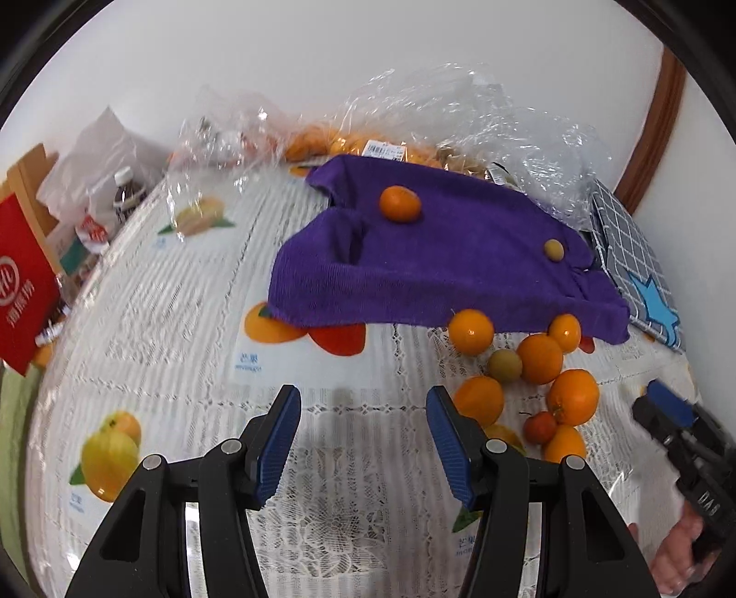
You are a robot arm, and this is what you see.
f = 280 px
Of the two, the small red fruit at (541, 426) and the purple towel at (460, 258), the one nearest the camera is the small red fruit.
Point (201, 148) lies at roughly 24 centimetres from the camera.
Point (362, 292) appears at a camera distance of 18 centimetres.
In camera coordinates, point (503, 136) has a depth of 33 centimetres.
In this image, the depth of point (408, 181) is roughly 31 centimetres.
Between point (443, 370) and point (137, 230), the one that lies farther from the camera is point (137, 230).
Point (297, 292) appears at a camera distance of 18 centimetres.
